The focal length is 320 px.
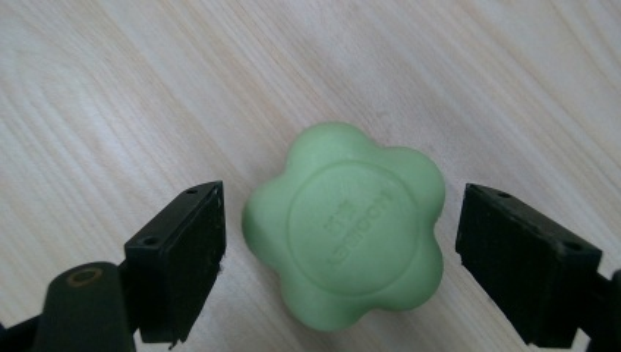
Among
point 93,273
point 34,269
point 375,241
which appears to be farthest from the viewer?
point 34,269

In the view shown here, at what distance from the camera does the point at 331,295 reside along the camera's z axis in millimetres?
91

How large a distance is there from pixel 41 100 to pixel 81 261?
2.58 inches

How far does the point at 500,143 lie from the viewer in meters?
0.132

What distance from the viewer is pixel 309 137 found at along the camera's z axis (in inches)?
3.78

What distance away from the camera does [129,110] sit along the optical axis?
0.414 ft

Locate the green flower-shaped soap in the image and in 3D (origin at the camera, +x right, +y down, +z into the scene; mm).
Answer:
[343,233], at (10, 17, 91)

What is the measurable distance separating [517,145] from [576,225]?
4.2 cm

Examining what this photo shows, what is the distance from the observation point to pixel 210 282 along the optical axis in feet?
0.275

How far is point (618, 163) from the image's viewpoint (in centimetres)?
13.3

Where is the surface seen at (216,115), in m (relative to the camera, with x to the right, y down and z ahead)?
(-0.038, -0.024, 0.127)

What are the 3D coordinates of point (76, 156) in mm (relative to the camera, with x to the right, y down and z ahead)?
(-92, -8, 125)

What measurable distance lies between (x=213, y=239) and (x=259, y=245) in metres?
0.015

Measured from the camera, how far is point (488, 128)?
0.131 metres

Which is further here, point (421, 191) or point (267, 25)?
point (267, 25)

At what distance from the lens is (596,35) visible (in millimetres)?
134

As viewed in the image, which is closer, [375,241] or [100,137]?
[375,241]
